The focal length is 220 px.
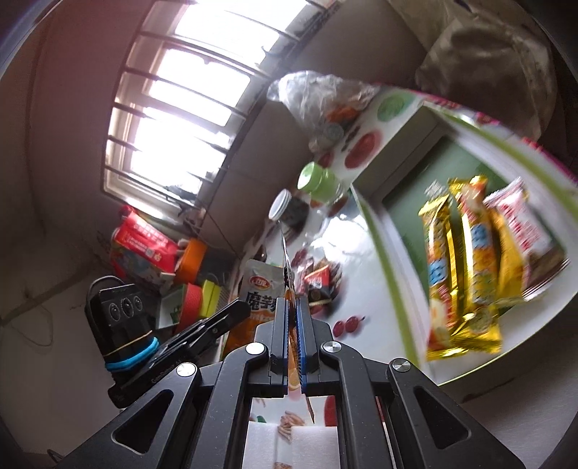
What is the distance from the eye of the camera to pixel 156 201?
86.7cm

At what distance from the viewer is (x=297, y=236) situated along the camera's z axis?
0.450m

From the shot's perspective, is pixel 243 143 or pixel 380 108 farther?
pixel 243 143

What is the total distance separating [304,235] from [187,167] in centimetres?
54.3

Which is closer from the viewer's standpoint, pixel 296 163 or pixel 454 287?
pixel 454 287

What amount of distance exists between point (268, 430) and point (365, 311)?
0.737 feet

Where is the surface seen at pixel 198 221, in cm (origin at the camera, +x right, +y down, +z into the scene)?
(-37.3, -10.0, 86.3)

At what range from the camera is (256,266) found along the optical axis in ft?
0.676

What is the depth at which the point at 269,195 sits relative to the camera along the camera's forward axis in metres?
0.726

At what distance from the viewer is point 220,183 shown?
0.726 metres

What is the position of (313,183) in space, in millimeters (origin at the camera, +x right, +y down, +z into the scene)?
(40, -102, 352)

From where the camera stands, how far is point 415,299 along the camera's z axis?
6.38 inches

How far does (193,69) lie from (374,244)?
2.456 ft

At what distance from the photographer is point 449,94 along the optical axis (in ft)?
1.085

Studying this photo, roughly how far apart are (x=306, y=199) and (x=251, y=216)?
1.112 feet

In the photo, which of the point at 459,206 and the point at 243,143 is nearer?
the point at 459,206

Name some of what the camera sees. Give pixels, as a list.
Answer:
- red-and-white packet (520, 223)

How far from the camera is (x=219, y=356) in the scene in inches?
22.92
